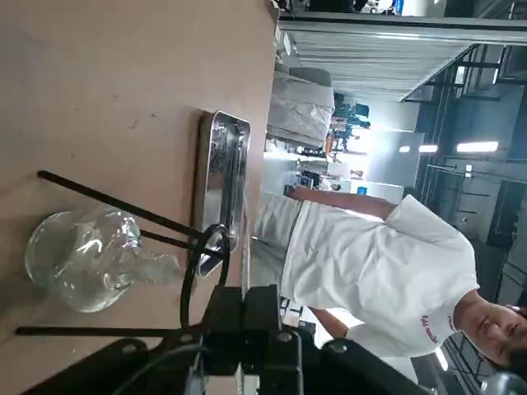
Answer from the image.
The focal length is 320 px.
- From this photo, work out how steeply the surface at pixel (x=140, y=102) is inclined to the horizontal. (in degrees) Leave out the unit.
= 0
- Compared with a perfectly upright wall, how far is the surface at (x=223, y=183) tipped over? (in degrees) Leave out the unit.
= 90
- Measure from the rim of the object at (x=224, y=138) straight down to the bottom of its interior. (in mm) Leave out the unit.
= 21
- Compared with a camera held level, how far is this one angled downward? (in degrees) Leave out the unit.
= 11
